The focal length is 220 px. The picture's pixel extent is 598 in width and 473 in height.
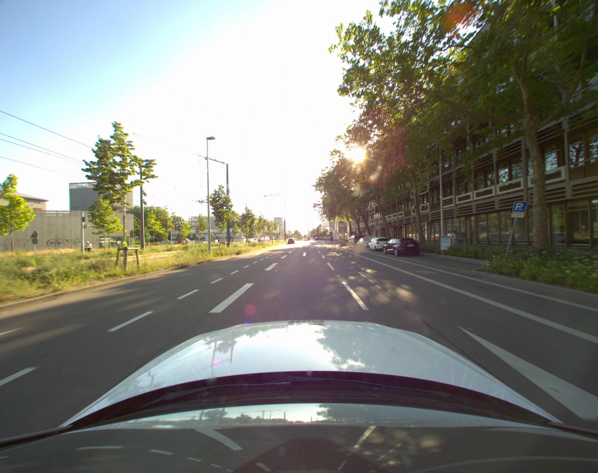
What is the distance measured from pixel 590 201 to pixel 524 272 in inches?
499

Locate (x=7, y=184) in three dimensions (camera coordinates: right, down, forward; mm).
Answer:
(-32686, -5536, 24693)

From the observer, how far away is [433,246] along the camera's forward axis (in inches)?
707

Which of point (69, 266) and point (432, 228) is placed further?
point (432, 228)

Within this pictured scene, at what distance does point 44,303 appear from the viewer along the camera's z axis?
5164mm

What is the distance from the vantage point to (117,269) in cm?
864

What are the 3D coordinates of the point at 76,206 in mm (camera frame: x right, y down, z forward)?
(-45305, -5650, 44688)

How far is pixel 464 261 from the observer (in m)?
12.8

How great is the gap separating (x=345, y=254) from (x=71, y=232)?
45082 mm

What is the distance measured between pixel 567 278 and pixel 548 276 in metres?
0.46

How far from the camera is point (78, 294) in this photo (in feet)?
19.7

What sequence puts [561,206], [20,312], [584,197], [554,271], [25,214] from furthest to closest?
[25,214] > [561,206] > [584,197] > [554,271] > [20,312]

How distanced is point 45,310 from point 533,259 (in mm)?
14111

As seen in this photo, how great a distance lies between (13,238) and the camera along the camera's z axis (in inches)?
987

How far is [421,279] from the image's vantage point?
7.99m

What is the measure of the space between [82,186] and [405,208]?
204ft

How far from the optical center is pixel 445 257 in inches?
576

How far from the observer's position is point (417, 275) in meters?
8.75

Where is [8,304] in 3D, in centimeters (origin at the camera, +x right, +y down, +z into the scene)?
(-627, 145, 476)

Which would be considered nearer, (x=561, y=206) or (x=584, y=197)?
(x=584, y=197)

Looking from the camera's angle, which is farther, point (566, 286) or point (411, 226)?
point (411, 226)

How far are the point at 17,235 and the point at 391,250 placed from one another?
155 feet

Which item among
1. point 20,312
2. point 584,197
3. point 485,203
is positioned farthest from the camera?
point 485,203
